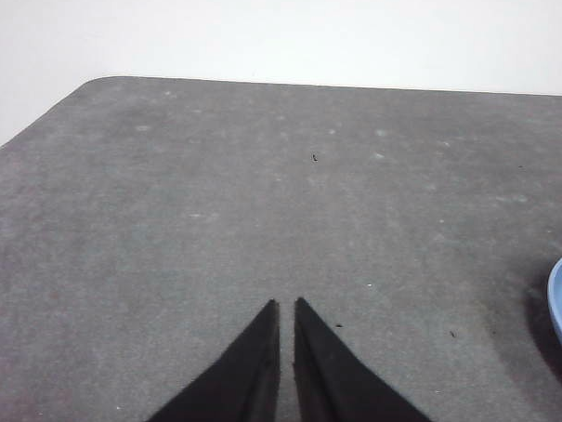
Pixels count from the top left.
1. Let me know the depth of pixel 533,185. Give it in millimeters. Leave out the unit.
450
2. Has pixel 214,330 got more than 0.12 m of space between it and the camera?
yes
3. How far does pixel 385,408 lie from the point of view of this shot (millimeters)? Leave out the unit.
71
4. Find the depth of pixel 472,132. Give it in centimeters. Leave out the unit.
57.2
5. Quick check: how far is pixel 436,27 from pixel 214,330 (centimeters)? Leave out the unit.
61.7
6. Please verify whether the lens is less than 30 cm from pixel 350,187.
no
